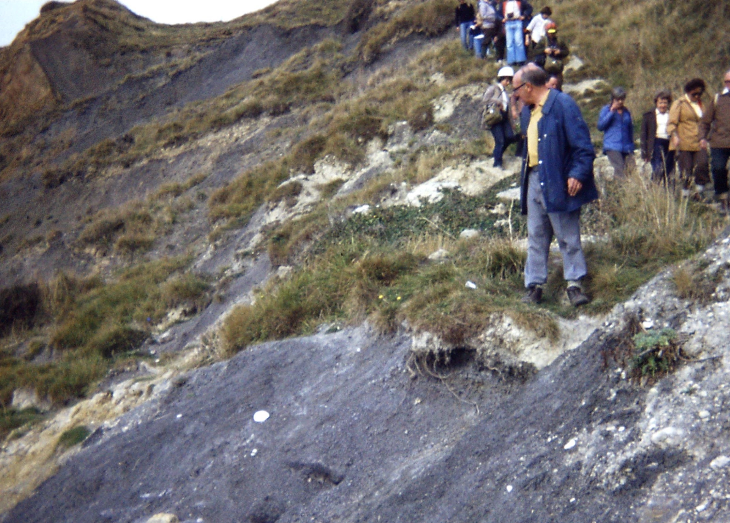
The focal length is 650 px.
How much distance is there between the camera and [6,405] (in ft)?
33.8

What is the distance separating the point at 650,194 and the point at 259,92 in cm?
1980

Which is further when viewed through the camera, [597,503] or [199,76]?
[199,76]

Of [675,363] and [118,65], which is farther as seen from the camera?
[118,65]

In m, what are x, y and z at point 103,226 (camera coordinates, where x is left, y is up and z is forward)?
(7.58, 1.01, 18.77)

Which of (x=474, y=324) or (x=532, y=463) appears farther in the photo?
(x=474, y=324)

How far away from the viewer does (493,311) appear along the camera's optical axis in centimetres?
488

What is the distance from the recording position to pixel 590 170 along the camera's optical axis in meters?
4.51

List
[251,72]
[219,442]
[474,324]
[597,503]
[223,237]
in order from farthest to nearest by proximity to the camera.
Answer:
[251,72]
[223,237]
[219,442]
[474,324]
[597,503]

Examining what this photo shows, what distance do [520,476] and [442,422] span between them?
3.53 feet

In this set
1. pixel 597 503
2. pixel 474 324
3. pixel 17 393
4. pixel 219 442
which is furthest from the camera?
pixel 17 393

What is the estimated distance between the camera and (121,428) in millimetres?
7098

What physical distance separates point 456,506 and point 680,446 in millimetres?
1249

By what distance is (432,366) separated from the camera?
4977mm

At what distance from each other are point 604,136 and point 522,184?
4.28 m

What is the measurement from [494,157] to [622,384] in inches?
282

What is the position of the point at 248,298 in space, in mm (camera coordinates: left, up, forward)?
(1745, -559, 9711)

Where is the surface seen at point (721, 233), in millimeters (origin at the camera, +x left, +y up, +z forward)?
(-2447, 195, 4441)

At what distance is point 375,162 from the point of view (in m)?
13.6

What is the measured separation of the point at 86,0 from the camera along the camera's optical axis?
1508 inches

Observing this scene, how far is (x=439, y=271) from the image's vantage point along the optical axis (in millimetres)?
5855

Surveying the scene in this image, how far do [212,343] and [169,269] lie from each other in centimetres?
712

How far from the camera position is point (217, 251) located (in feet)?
45.3
